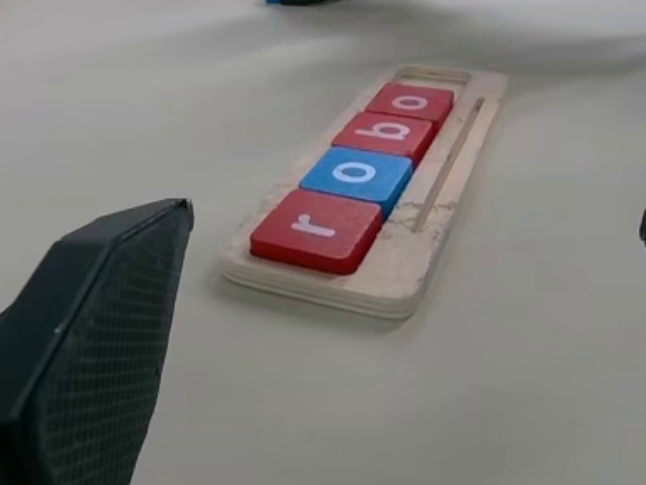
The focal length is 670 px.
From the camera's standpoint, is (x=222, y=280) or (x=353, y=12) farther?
(x=353, y=12)

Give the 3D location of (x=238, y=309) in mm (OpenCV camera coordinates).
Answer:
(-22, 17, 178)

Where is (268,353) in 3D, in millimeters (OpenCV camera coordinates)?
(-13, 26, 164)

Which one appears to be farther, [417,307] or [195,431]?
[417,307]

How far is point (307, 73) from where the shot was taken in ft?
1.023

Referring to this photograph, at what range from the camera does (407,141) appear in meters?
0.229

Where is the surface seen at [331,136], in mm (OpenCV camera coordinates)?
(3, -40, 246)

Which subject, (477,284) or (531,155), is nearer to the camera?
(477,284)

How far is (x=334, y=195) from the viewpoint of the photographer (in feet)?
0.656

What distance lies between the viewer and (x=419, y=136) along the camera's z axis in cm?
23.1

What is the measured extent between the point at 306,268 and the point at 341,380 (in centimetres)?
3.6

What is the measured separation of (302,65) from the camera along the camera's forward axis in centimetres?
32.0

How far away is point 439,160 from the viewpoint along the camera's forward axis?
22.5 centimetres

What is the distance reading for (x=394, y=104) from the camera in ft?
0.842

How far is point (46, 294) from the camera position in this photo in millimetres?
69

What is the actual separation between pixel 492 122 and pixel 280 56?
0.394 ft

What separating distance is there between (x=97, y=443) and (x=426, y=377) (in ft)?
0.316

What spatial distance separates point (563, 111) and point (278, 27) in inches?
6.67

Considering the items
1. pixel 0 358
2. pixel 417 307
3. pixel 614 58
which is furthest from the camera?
pixel 614 58

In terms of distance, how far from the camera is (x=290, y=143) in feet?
0.841

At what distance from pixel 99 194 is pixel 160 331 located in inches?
5.87

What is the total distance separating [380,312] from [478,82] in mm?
152

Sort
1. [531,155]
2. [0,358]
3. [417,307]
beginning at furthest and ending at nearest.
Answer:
[531,155], [417,307], [0,358]
